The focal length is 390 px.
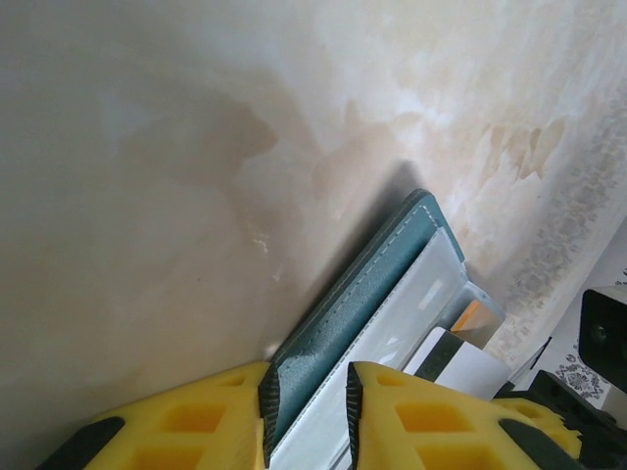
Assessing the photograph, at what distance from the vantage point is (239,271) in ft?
0.235

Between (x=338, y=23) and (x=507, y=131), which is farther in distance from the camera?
(x=507, y=131)

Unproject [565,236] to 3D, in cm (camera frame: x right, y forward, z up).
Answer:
(20.3, 29.9, 0.1)

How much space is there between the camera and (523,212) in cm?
18.5

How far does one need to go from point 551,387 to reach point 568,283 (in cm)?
32.7

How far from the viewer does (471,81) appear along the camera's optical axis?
0.096 m

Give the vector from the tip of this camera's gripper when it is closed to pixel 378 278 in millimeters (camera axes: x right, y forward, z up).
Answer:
(17, 3, 24)

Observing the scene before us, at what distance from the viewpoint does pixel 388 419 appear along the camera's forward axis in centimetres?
6.4

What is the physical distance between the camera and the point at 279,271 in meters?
0.080

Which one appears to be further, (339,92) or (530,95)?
(530,95)

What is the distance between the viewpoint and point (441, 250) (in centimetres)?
11.0

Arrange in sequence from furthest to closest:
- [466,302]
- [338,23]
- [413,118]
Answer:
[466,302] → [413,118] → [338,23]

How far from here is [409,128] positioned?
87 millimetres

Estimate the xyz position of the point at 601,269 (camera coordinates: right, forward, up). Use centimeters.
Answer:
(48.9, 63.4, -5.2)

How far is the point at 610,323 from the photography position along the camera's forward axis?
0.179 m

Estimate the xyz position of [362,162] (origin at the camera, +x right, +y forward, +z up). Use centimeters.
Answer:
(1.2, 8.1, 1.6)

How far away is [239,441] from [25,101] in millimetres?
53

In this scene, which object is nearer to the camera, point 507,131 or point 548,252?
point 507,131

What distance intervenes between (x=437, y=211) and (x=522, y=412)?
0.140 metres

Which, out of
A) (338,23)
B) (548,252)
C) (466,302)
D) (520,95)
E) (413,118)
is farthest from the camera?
(548,252)

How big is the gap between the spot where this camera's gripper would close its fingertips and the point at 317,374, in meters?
0.006

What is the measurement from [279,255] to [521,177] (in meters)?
0.128

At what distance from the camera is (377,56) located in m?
0.070

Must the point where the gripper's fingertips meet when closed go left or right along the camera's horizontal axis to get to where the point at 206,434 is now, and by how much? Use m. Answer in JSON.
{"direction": "left", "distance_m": 0.016}

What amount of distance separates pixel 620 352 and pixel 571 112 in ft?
0.369

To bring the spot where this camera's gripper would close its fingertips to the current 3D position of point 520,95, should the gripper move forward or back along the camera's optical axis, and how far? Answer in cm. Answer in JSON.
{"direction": "forward", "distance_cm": 2.6}

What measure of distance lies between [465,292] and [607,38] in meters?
0.115
